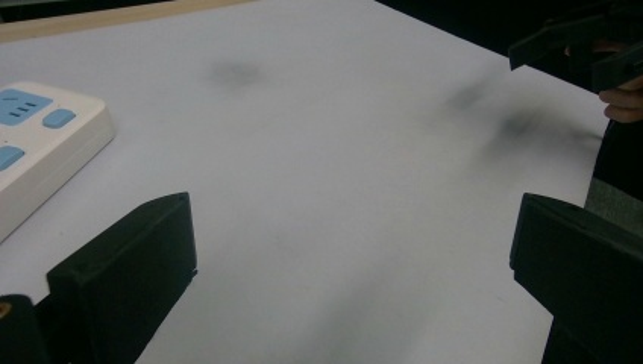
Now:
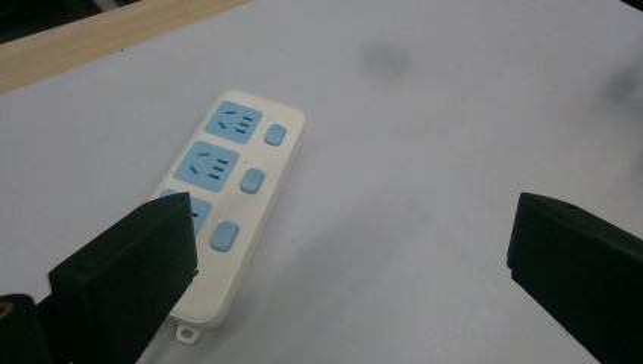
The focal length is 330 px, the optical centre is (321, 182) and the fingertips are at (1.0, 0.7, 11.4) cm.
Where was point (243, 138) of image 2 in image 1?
[14, 121]
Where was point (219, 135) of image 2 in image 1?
out of view
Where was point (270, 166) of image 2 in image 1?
[36, 145]
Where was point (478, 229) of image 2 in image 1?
[301, 215]
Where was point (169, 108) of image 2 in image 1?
out of view
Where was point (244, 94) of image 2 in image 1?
[38, 85]
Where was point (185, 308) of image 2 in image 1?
out of view
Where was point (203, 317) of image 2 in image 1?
out of view
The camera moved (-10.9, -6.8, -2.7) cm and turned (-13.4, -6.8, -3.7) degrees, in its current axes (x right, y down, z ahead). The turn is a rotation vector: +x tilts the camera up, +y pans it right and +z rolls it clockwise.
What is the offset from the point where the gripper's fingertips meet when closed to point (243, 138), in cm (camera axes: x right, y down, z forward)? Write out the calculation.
Same point in image 1: (14, 121)
Lens distortion: small
Without the rotation = (14, 121) rotated by (13.4, 6.8, 3.7) degrees = (67, 28)
Parallax in x = 67 - 243 = -176 px
Pixels from centre = 67 - 321 = -254 px
Depth = (focal length * move right - pixels from centre * move ahead) / parallax = (330 * (-10.9) - (-254) * (-2.7)) / (-176) = (-3597 - 685.8) / (-176) = -4282.8 / (-176) = 24.3 cm
Right of the camera = (x - centre x) * depth / focal length = (243 - 321) * 24.3 / 330 = -5.7 cm
Down from the camera = (y - centre y) * depth / focal length = (138 - 182) * 24.3 / 330 = -3.2 cm
From the fingertips = (right, down, depth) - fingertips = (-5.7, -3.2, 24.3) - (1.0, 0.7, 11.4) = (-6.7, -3.9, 12.9) cm
Between the fingers? no
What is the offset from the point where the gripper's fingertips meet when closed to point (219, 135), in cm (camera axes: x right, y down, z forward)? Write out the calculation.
Same point in image 1: out of view, so can't triangulate
Estimated depth: about 23.8 cm
Right of the camera = (x - centre x) * depth / focal length = (219 - 321) * 23.8 / 330 = -7.4 cm
Down from the camera = (y - centre y) * depth / focal length = (135 - 182) * 23.8 / 330 = -3.4 cm
From the fingertips = (right, down, depth) - fingertips = (-7.4, -3.4, 23.8) - (1.0, 0.7, 11.4) = (-8.4, -4.1, 12.4) cm
Between the fingers? no
